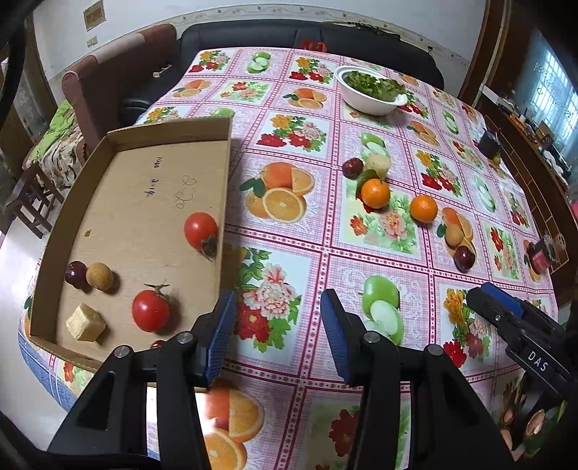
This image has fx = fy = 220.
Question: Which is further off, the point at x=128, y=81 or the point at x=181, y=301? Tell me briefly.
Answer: Looks like the point at x=128, y=81.

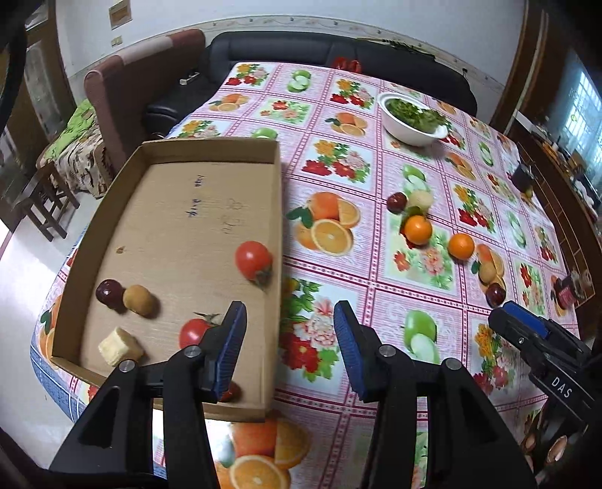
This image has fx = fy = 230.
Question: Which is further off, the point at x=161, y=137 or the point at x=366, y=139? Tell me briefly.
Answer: Looks like the point at x=161, y=137.

